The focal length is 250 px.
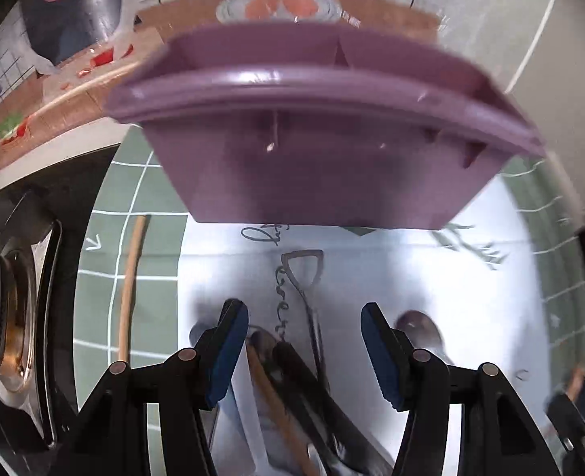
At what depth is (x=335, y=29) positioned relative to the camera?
4.14 inches

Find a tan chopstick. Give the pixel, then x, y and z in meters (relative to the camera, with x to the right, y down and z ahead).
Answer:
[130,283], at (-0.105, 0.029, 0.134)

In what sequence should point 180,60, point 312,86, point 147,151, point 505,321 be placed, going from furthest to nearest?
point 147,151
point 505,321
point 180,60
point 312,86

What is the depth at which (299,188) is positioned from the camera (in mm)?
124

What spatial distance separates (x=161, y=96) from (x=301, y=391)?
147 millimetres

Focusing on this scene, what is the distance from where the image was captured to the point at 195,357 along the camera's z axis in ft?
0.24

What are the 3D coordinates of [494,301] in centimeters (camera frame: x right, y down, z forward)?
(15.2, 4.8, 13.7)

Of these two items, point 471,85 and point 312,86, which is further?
point 471,85

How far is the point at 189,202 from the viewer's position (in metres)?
0.14

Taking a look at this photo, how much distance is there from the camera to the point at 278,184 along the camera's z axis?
0.397 ft

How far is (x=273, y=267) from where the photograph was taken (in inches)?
5.75

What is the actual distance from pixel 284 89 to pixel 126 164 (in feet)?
0.58

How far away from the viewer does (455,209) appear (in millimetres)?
137

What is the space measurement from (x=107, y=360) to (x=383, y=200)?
0.19 meters

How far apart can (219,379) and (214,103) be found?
0.305 feet

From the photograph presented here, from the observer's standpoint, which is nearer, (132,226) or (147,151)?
(132,226)

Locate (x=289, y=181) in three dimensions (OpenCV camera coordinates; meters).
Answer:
(-0.002, -0.028, 0.119)

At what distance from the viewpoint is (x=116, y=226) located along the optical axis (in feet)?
0.49
